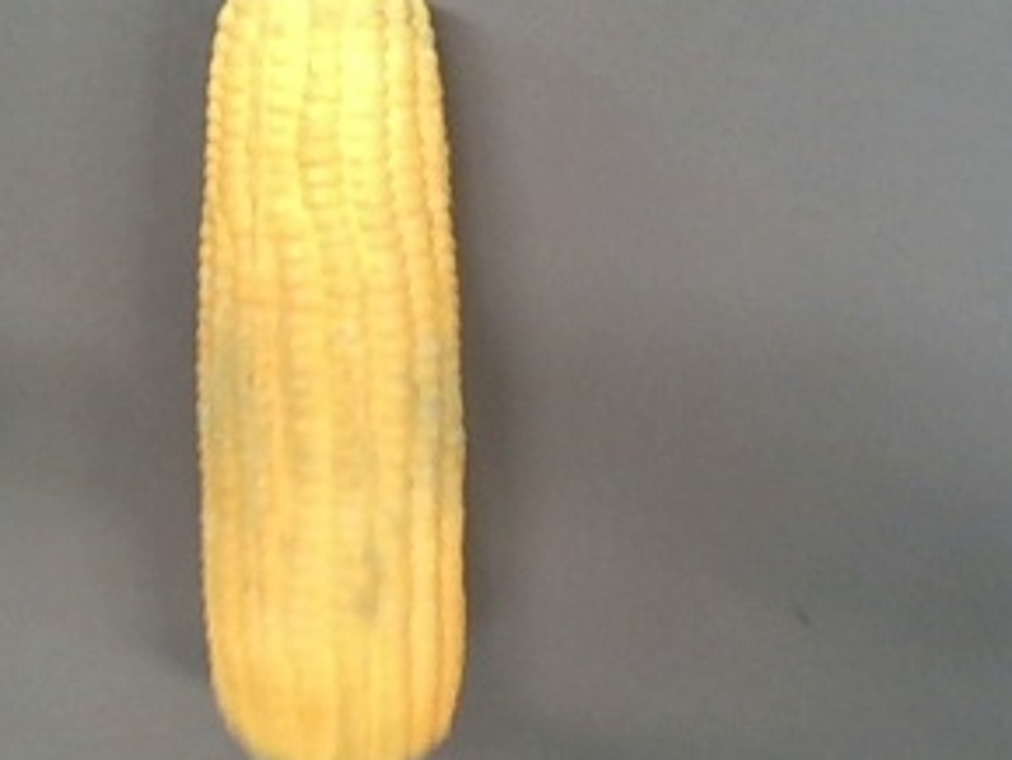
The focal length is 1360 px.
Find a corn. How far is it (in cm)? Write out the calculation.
Position in the image: (330, 446)
Opposite edges: (197, 374), (456, 374)
Apparent size = 456 - 197 = 259 px
True size ~ 4.7 cm
Depth = focal length * true size / apparent size = 1360 * 4.7 / 259 = 24.7 cm
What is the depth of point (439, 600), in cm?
25.5
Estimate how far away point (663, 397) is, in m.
0.28
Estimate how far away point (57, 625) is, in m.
0.30
